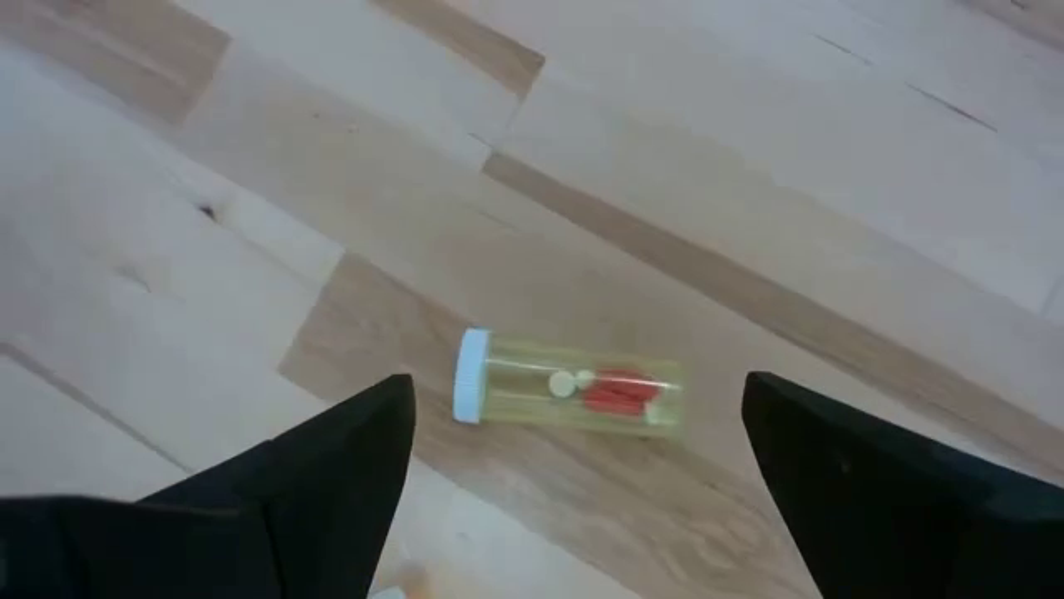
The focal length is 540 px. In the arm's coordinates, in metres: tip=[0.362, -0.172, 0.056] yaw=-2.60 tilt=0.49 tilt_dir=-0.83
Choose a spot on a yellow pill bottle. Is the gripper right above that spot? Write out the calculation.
Yellow pill bottle: at (567, 386)
Going straight down, the gripper lands at: (590, 391)
Gap right in the image ≈ -0.007 m
Gap up in the image ≈ 0.002 m
Image right, in the arm's axes = (cos(yaw), sin(yaw)) = (cos(-2.60), sin(-2.60)) = (-0.857, -0.516)
Image up, in the arm's axes = (-sin(yaw), cos(yaw)) = (0.516, -0.857)
Move = gap right · image right + gap up · image up = -0.007 · (-0.857, -0.516) + 0.002 · (0.516, -0.857) = (0.007, 0.002) m
New position = tip + move = (0.362, -0.172) + (0.007, 0.002) = (0.369, -0.170) m
Length of the move = √(0.007² + 0.002²) = 0.007 m
Lined up (within 0.02 m)? 0.007 < 0.02, so yes
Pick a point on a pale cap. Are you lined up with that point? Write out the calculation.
Pale cap: at (472, 375)
Going straight down, the gripper lands at: (590, 391)
Gap right in the image ≈ -0.032 m
Gap up in the image ≈ 0.005 m
Image right, in the arm's axes = (cos(yaw), sin(yaw)) = (cos(-2.60), sin(-2.60)) = (-0.857, -0.516)
Image up, in the arm's axes = (-sin(yaw), cos(yaw)) = (0.516, -0.857)
Move = gap right · image right + gap up · image up = -0.032 · (-0.857, -0.516) + 0.005 · (0.516, -0.857) = (0.030, 0.012) m
New position = tip + move = (0.362, -0.172) + (0.030, 0.012) = (0.392, -0.160) m
Length of the move = √(0.030² + 0.012²) = 0.032 m
Lined up (within 0.02 m)? 0.032 ≥ 0.02, so no
